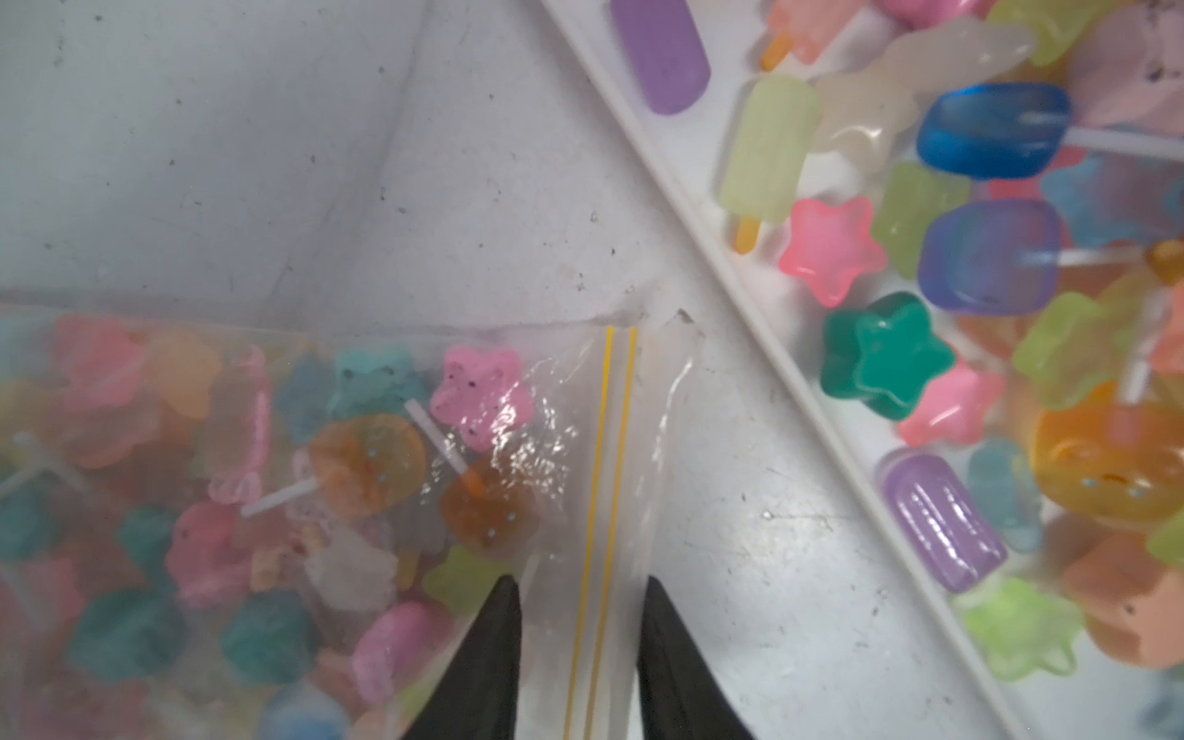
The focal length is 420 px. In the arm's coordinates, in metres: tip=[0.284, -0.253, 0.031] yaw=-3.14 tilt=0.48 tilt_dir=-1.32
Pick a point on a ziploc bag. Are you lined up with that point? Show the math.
Ziploc bag: at (273, 502)
Where the gripper would land: (589, 576)
Gap right in the image ~ -0.070 m
Gap up in the image ~ 0.021 m
Image right, in the arm's axes = (cos(yaw), sin(yaw)) = (cos(-3.14), sin(-3.14)) = (-1.000, -0.002)
Image up, in the arm's axes = (-sin(yaw), cos(yaw)) = (0.002, -1.000)
Move = gap right * image right + gap up * image up = -0.070 * (-1.000, -0.002) + 0.021 * (0.002, -1.000) = (0.070, -0.021) m
Goal = tip + move = (0.284, -0.253) + (0.070, -0.021) = (0.354, -0.274) m
Distance to move = sqrt(0.070**2 + (-0.021)**2) = 0.073 m
Lined up (within 0.02 m)? 0.073 >= 0.02, so no
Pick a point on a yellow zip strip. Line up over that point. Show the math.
Yellow zip strip: at (610, 330)
Where the gripper would land: (589, 576)
Gap right in the image ~ 0.005 m
Gap up in the image ~ 0.058 m
Image right, in the arm's axes = (cos(yaw), sin(yaw)) = (cos(-3.14), sin(-3.14)) = (-1.000, -0.002)
Image up, in the arm's axes = (-sin(yaw), cos(yaw)) = (0.002, -1.000)
Move = gap right * image right + gap up * image up = 0.005 * (-1.000, -0.002) + 0.058 * (0.002, -1.000) = (-0.005, -0.058) m
Goal = tip + move = (0.284, -0.253) + (-0.005, -0.058) = (0.279, -0.311) m
Distance to move = sqrt((-0.005)**2 + (-0.058)**2) = 0.058 m
Lined up before the move (within 0.02 m)? 0.058 >= 0.02, so no
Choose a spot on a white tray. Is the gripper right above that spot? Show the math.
White tray: at (857, 440)
Where the gripper would land: (589, 576)
Gap right in the image ~ 0.062 m
Gap up in the image ~ 0.034 m
Image right, in the arm's axes = (cos(yaw), sin(yaw)) = (cos(-3.14), sin(-3.14)) = (-1.000, -0.002)
Image up, in the arm's axes = (-sin(yaw), cos(yaw)) = (0.002, -1.000)
Move = gap right * image right + gap up * image up = 0.062 * (-1.000, -0.002) + 0.034 * (0.002, -1.000) = (-0.062, -0.034) m
Goal = tip + move = (0.284, -0.253) + (-0.062, -0.034) = (0.222, -0.287) m
Distance to move = sqrt((-0.062)**2 + (-0.034)**2) = 0.071 m
Lined up (within 0.02 m)? 0.071 >= 0.02, so no
